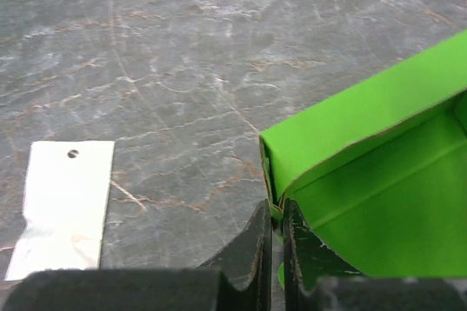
In the camera's view, would moving the gripper a little to the left bring it sideways nearer to the white paper slip? Answer: yes
Sideways bump of the white paper slip with the gripper: leading edge is right or left, camera view? Answer: left
